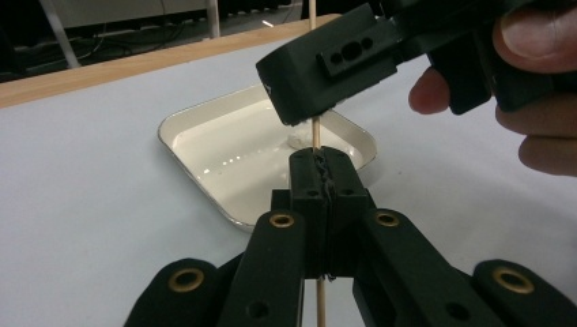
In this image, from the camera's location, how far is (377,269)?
64mm

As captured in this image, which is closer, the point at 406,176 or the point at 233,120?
the point at 406,176

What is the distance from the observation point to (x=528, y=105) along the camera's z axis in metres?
0.12

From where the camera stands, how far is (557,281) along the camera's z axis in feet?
0.65

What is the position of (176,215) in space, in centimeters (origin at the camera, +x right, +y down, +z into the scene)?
(-8.1, 3.7, 21.2)

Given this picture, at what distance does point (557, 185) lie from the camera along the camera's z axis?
0.874 ft

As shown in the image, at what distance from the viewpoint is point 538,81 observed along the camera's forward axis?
104mm

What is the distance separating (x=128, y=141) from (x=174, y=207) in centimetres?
9.4

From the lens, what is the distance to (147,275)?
0.589ft

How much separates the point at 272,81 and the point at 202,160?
0.564 feet

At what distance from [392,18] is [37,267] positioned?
0.23m

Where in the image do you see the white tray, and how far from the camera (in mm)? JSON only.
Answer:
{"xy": [204, 146], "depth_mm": 265}

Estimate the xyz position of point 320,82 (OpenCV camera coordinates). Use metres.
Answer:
(0.010, -0.026, 0.095)

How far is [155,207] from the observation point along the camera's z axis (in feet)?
0.71

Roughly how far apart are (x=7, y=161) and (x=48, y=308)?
14.6 centimetres

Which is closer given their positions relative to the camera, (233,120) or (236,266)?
(236,266)

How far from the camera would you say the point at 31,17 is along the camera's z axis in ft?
4.75

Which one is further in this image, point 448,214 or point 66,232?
point 448,214

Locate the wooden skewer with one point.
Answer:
(315, 136)
